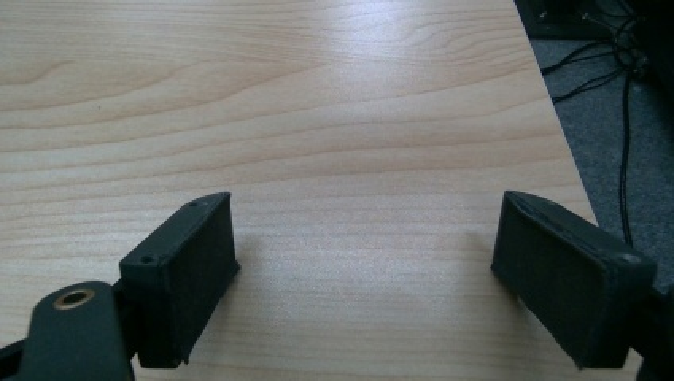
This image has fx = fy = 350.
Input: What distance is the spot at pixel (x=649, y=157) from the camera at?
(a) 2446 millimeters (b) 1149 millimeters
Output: b
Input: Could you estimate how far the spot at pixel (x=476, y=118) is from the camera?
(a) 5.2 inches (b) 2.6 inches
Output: a
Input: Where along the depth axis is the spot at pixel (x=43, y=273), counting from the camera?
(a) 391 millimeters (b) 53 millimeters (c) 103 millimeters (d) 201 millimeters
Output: c
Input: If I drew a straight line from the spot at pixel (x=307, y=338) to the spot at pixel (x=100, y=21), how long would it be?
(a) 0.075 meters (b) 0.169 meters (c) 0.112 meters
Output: b
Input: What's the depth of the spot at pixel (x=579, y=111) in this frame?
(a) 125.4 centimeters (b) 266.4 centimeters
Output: a
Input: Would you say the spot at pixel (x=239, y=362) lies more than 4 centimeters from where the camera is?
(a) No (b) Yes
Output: b
